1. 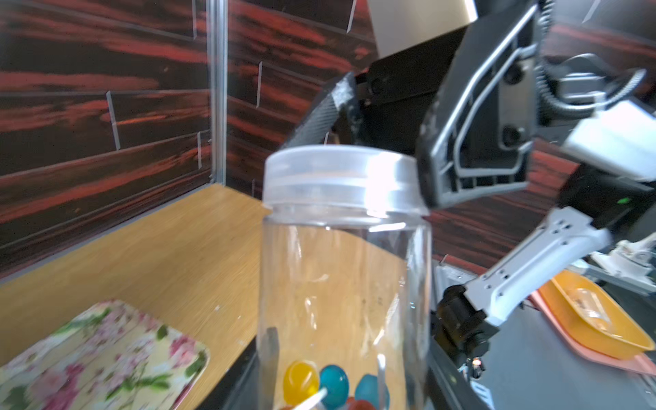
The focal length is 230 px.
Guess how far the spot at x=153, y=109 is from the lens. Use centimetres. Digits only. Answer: 52.6
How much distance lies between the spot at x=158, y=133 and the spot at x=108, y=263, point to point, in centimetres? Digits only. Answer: 29.4
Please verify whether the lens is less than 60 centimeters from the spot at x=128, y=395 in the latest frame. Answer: Yep
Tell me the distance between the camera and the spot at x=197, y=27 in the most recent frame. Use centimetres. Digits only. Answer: 56.2
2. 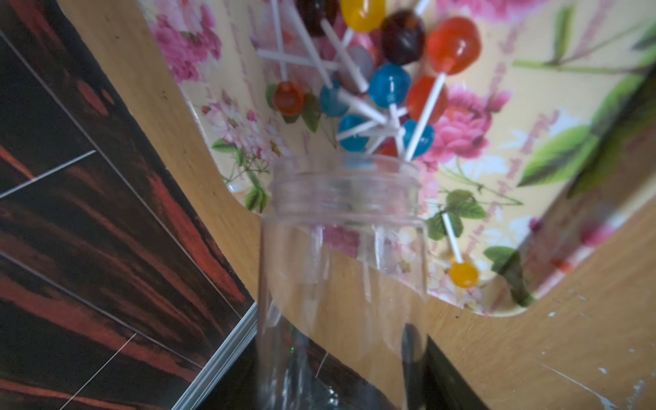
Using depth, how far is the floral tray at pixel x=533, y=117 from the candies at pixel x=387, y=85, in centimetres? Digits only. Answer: 4.8
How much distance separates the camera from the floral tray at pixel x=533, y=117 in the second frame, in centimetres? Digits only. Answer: 7.3
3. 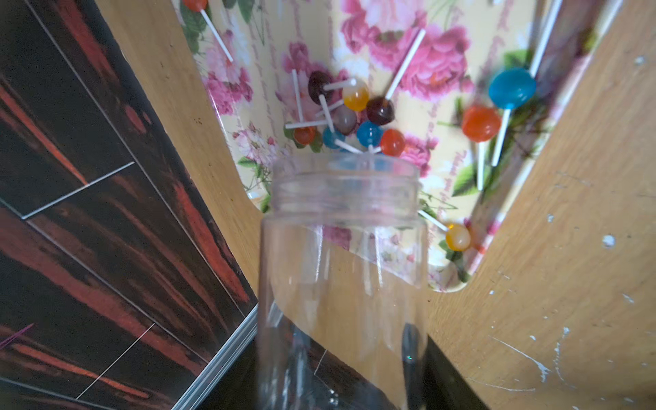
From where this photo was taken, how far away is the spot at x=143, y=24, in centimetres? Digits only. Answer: 18.6
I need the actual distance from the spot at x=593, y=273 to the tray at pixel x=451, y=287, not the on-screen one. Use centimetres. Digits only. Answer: 7.1
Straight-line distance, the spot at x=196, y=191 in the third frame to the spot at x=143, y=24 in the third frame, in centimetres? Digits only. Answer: 21.5
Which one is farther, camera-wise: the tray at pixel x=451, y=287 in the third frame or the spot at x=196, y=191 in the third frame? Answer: spot at x=196, y=191 in the third frame
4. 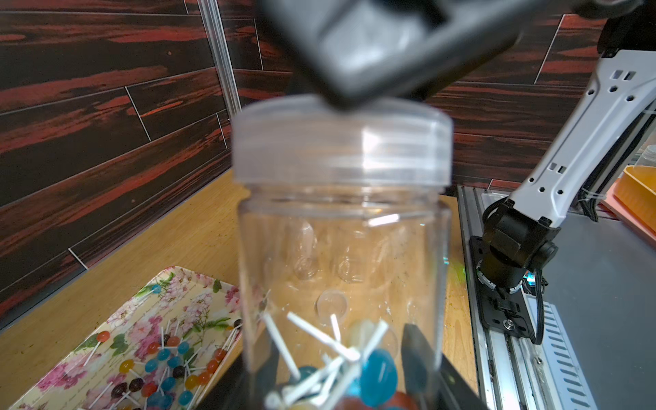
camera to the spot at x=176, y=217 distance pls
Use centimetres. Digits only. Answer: 55.7
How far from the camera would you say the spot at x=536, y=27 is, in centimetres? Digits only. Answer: 46.1
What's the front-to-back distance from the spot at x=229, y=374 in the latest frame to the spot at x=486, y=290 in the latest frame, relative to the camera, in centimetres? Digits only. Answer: 33.5
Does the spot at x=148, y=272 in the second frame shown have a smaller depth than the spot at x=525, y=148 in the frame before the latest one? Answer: Nope
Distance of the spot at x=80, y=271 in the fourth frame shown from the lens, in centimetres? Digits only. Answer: 44.8
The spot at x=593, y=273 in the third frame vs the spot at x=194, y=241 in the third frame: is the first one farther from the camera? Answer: Nope
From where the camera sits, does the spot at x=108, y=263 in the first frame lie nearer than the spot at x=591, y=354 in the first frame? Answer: Yep
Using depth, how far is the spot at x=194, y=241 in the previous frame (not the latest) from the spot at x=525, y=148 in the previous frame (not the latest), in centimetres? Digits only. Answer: 43.3
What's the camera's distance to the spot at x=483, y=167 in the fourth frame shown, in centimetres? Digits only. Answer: 62.8
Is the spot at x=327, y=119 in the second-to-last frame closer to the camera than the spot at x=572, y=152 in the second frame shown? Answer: Nope
